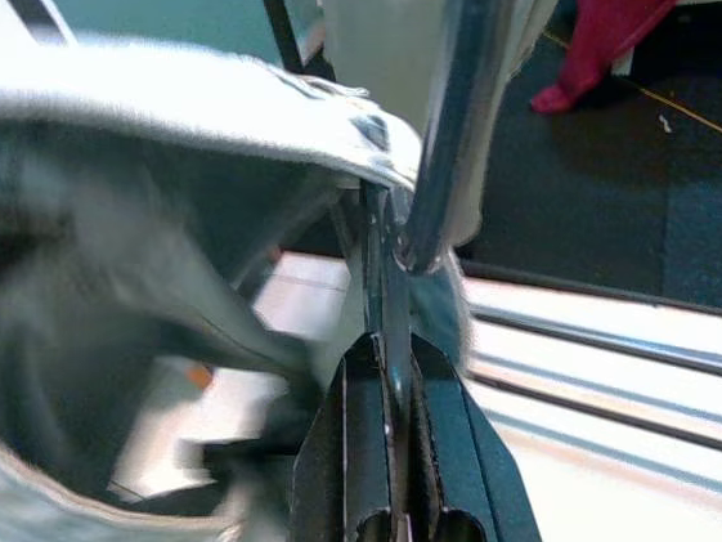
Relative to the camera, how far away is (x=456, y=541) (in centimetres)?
6.7

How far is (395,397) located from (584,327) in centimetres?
96.6

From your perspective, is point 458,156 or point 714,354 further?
point 714,354

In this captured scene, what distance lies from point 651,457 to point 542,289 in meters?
0.354

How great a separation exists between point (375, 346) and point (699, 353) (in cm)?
96.9

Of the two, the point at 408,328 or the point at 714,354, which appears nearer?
the point at 408,328

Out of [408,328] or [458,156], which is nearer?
[458,156]

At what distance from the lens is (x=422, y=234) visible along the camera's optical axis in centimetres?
7.7

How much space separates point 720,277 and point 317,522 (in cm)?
111.4

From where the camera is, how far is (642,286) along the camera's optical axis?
3.230ft

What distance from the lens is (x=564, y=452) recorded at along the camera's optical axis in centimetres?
82.3

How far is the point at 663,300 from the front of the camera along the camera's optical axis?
0.952 meters

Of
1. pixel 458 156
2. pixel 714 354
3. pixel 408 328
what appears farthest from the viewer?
pixel 714 354

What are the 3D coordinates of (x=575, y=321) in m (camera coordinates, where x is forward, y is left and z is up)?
(0.971, -0.394, -0.092)

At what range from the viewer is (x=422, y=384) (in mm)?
83

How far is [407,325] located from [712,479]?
87.6 centimetres

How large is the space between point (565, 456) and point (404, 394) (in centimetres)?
84.5

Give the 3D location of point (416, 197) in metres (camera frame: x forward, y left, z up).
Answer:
(0.073, -0.008, 0.010)

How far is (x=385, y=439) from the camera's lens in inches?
2.90

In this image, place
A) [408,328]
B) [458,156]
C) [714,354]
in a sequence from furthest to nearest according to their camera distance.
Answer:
[714,354] > [408,328] > [458,156]

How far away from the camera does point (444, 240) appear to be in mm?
77

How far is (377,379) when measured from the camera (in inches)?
3.31

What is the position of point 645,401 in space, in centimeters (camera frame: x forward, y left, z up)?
(84.8, -45.6, -20.9)
